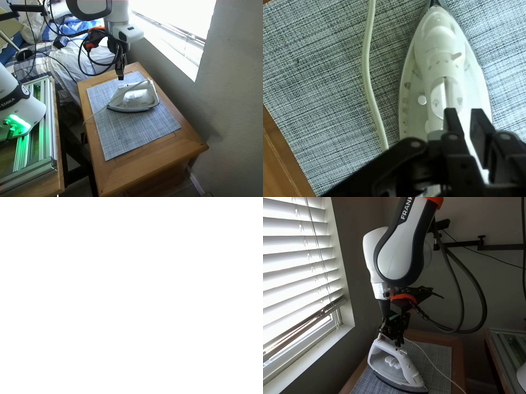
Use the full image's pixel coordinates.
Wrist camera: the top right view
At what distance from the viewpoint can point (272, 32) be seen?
0.344 meters

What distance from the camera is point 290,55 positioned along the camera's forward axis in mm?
349

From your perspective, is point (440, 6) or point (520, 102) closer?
point (440, 6)

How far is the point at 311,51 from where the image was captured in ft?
1.130

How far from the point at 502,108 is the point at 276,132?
1.002 feet

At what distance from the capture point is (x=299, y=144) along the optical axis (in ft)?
1.247

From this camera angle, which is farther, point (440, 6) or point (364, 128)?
point (364, 128)

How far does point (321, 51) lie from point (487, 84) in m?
0.214

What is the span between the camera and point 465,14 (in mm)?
310

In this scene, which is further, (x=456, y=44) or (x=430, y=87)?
(x=456, y=44)

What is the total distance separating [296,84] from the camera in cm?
35.8

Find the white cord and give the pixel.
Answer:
(366, 51)

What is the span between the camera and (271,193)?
0.405 metres

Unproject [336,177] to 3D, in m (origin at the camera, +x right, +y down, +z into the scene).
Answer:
(-0.081, 0.111, 0.385)

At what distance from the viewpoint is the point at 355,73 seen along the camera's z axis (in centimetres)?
34.5

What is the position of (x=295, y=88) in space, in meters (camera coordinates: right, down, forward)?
(-0.128, -0.014, 0.359)

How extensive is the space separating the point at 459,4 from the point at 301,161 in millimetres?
297

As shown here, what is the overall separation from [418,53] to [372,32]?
78 mm
